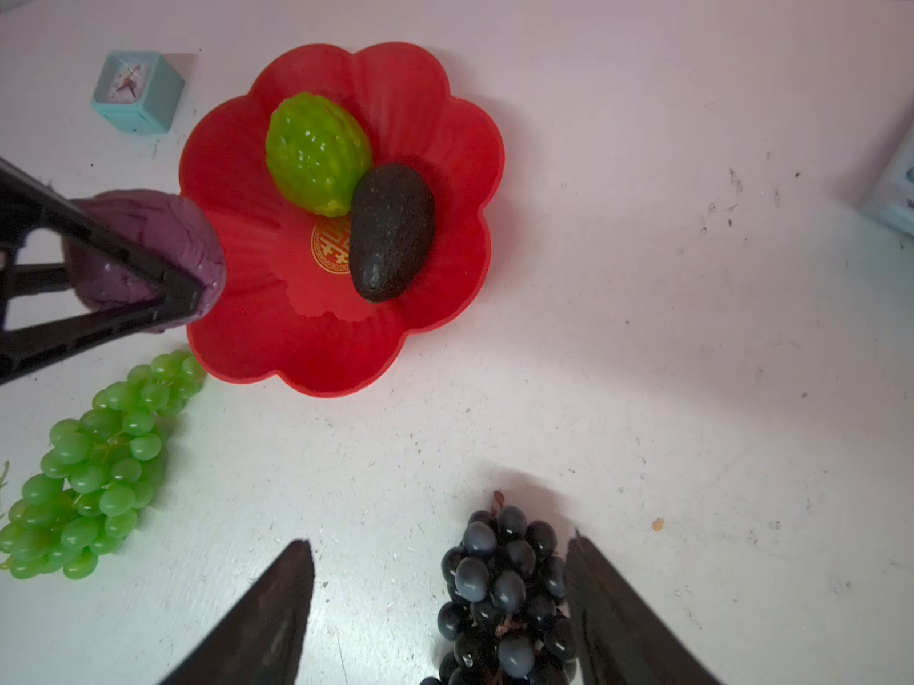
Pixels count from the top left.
Operator: Aligning with the black avocado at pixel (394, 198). Lateral correction? Vertical correction, in millimeters?
Robot: Translate 35 mm left and 54 mm up.
Operator: Would the hand remain short of the black avocado following a 400 mm forward move along its axis? (Y/N)
Robot: N
Operator: Please say whether the red flower-shaped fruit bowl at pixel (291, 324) lies to the right of the robot's hand. (Y/N)
Robot: N
Operator: How far should the end effector advance along its axis to be level with the red flower-shaped fruit bowl, in millimeters?
Robot: 207 mm forward.
